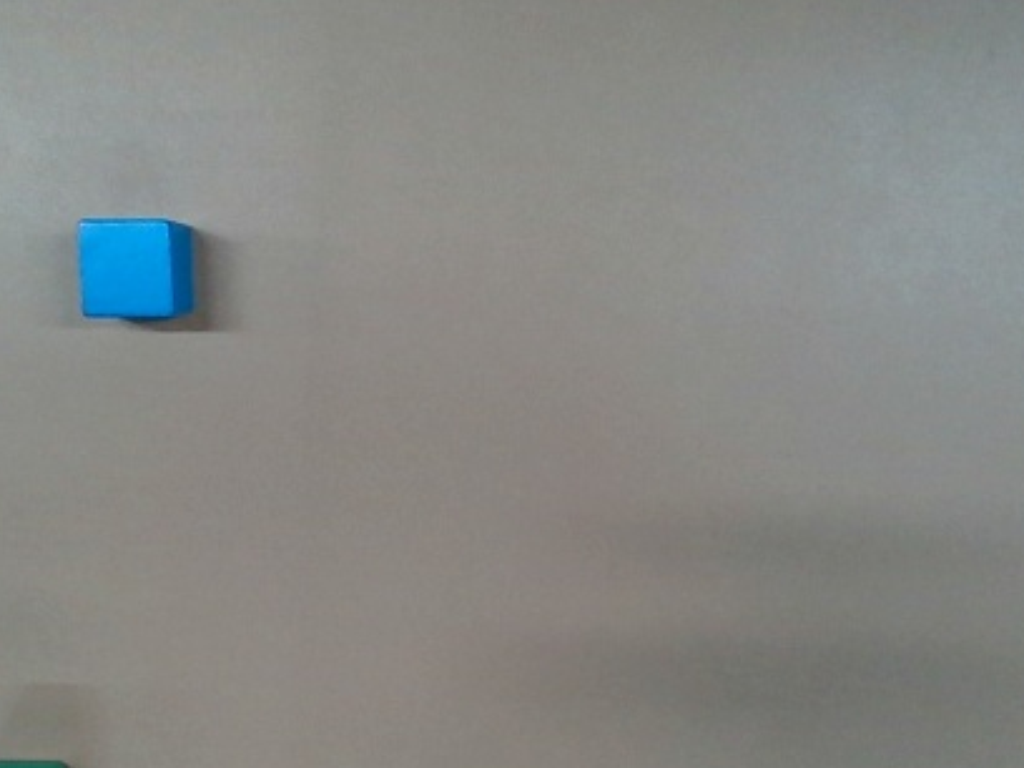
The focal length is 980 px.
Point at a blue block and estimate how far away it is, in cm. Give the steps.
Position in the image: (136, 262)
Endpoints: (135, 219), (135, 317)
Span in the image = 317 - 219 = 98 px
Physical span ≈ 4.9 cm
Distance from the camera = focal length * physical span / span in the image = 980 * 4.9 / 98 = 49.0 cm
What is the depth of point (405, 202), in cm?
53.6
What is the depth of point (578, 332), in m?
0.549
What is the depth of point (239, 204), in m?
0.538
